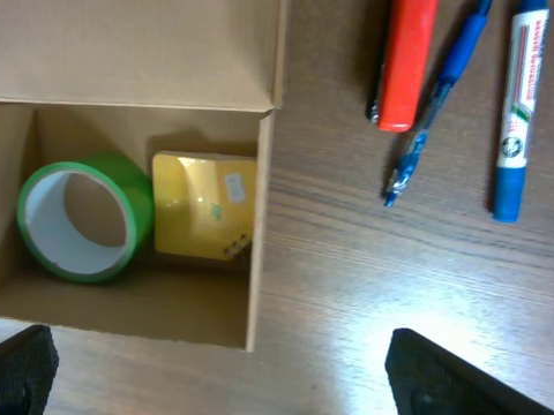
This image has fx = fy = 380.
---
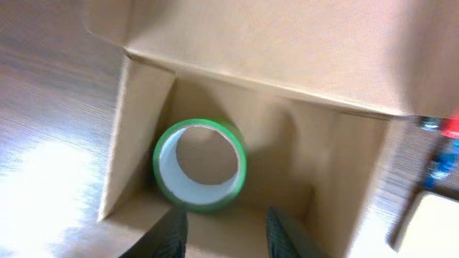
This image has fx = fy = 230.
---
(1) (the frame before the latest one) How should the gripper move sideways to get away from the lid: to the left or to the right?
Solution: right
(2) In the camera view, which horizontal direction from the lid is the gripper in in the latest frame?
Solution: left
